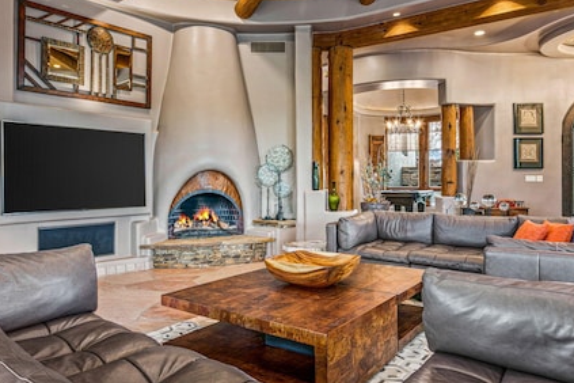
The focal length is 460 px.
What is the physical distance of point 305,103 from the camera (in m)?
6.62

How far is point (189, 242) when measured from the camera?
5.92 meters

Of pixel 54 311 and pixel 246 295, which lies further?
pixel 246 295

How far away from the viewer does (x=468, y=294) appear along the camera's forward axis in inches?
77.7

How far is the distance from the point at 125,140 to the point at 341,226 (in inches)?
111

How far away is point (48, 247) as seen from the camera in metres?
4.91

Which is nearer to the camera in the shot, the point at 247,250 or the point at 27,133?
the point at 27,133

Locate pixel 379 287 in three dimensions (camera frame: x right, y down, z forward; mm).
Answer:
(581, 600, 2960)

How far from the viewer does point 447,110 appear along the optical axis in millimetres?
8502

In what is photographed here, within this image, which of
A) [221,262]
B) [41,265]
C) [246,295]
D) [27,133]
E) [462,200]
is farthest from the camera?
[462,200]

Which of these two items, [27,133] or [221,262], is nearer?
[27,133]

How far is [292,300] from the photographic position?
106 inches

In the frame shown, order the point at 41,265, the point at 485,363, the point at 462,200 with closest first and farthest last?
the point at 485,363, the point at 41,265, the point at 462,200

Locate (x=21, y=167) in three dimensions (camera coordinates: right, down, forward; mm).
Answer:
(-2709, -245, 4565)

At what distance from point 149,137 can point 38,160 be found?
1.43 meters

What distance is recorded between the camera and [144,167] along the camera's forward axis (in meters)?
5.78

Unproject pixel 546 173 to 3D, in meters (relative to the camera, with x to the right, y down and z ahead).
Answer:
(4.71, -0.35, 8.46)

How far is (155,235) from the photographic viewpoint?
19.5 feet

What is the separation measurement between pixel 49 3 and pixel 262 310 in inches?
174

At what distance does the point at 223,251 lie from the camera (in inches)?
238

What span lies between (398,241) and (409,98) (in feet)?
22.7

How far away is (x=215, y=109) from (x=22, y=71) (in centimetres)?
242

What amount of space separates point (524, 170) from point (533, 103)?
1.23 metres
